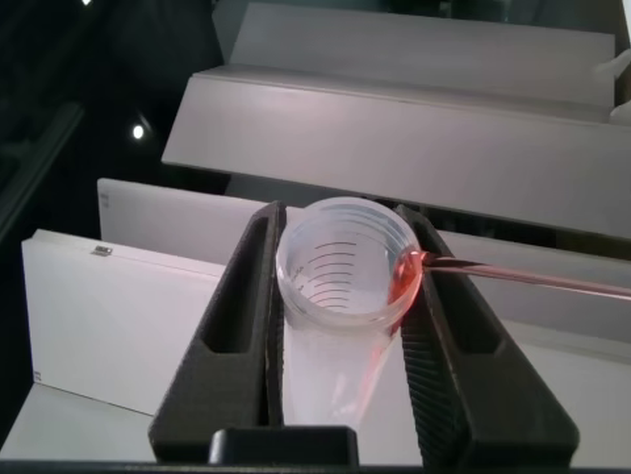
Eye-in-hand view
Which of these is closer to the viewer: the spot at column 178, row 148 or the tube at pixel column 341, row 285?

The tube at pixel column 341, row 285.

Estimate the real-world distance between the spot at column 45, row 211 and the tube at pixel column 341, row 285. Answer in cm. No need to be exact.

335 centimeters.

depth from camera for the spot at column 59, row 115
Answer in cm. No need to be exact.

290 centimeters.

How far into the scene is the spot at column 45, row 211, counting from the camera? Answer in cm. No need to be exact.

288 centimeters.

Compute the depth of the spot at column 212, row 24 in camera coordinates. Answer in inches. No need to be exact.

126 inches.

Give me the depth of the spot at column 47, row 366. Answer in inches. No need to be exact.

44 inches.

